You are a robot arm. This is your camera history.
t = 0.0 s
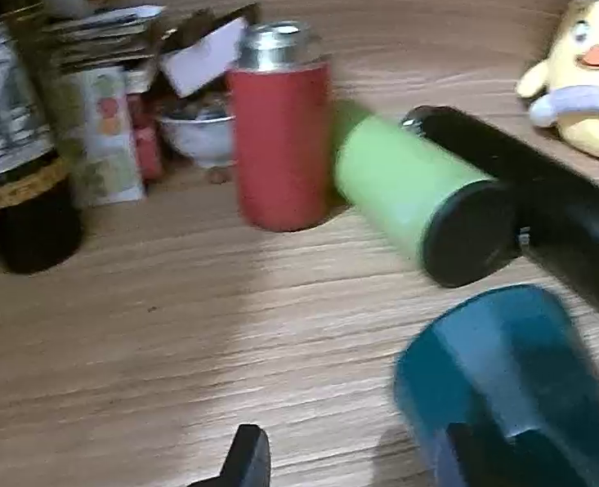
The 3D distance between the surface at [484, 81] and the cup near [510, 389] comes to 453 mm.
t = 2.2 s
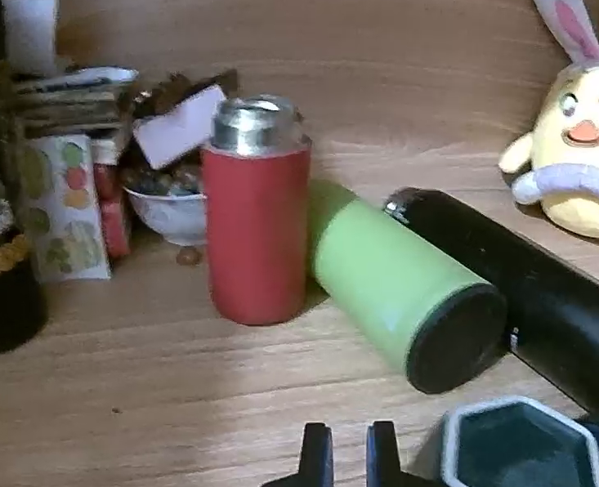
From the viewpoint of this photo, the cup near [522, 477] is 99 mm away.
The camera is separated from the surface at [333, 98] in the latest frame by 447 mm.
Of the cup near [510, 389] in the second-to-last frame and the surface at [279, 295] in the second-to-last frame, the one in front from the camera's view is the cup near [510, 389] in the second-to-last frame.
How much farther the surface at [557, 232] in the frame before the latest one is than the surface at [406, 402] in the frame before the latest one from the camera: 89 mm.
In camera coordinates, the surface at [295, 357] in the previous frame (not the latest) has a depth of 231 mm.
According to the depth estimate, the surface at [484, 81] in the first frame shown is 500 mm from the camera.
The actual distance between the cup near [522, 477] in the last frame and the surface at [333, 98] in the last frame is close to 396 mm.
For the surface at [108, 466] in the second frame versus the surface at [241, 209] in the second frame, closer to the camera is the surface at [108, 466] in the second frame.
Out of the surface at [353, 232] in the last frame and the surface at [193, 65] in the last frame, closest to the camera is the surface at [353, 232] in the last frame.
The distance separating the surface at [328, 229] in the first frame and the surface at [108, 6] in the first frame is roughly 288 mm.
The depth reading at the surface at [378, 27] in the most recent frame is 424 mm.
